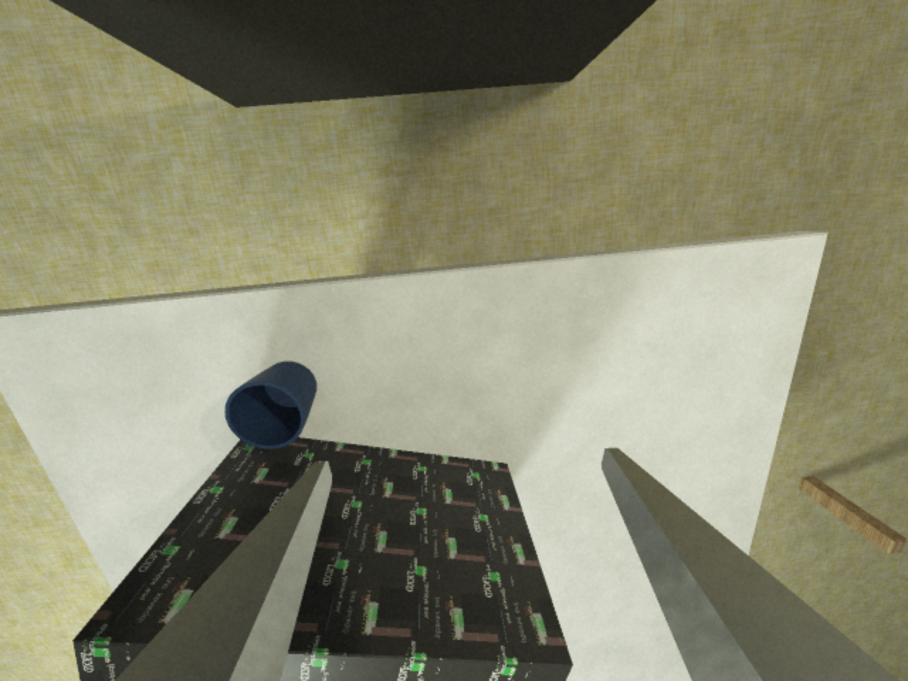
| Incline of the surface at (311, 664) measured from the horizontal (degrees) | 0 |
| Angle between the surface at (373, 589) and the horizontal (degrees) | 90 |
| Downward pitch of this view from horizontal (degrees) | 71 |
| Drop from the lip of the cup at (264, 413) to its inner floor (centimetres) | 5.1 |
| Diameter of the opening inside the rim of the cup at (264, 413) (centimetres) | 5.3 |
